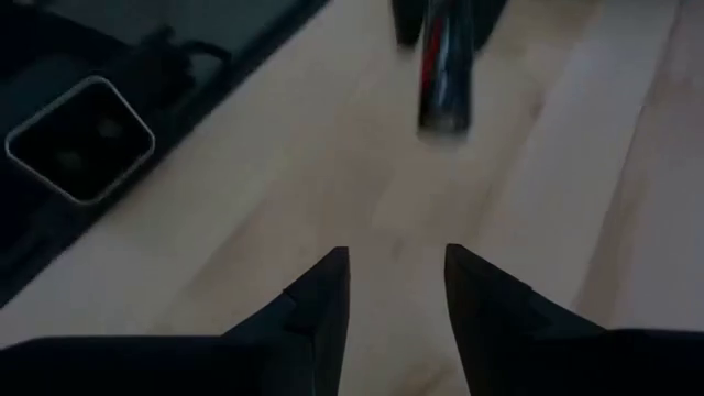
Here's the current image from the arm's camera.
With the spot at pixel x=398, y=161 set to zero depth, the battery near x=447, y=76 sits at -4.1 inches.
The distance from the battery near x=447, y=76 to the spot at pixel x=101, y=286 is 6.1 inches.
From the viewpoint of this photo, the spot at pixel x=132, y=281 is 5.8 inches away.
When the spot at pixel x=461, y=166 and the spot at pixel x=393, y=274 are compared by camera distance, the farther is the spot at pixel x=461, y=166.
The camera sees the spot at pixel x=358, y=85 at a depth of 7.8 inches.
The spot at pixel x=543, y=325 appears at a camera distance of 2.4 inches.
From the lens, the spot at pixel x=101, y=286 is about 5.7 inches away.
